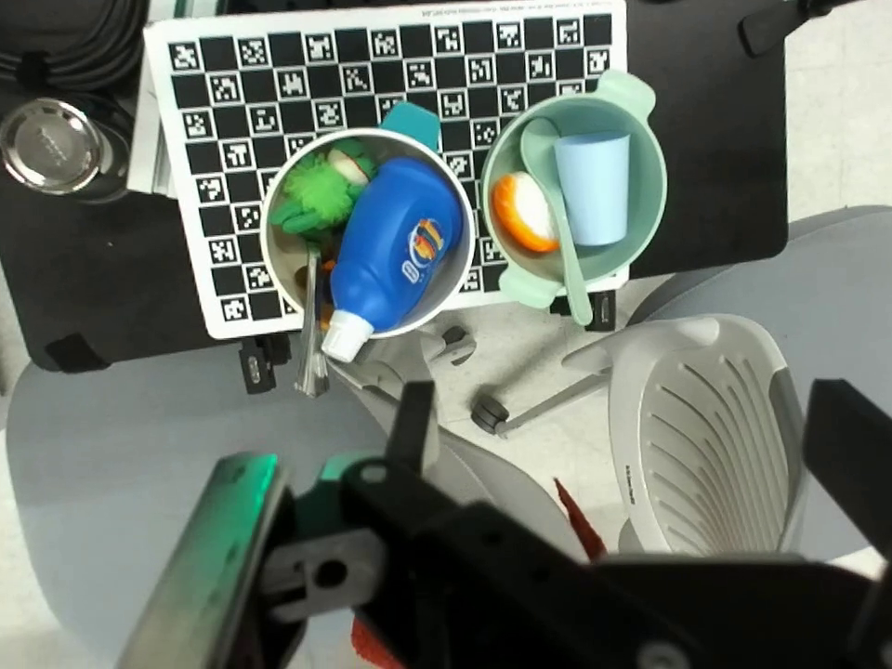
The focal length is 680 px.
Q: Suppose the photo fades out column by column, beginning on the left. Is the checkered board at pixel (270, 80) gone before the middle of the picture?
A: yes
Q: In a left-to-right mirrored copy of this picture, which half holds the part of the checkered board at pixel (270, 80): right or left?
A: right
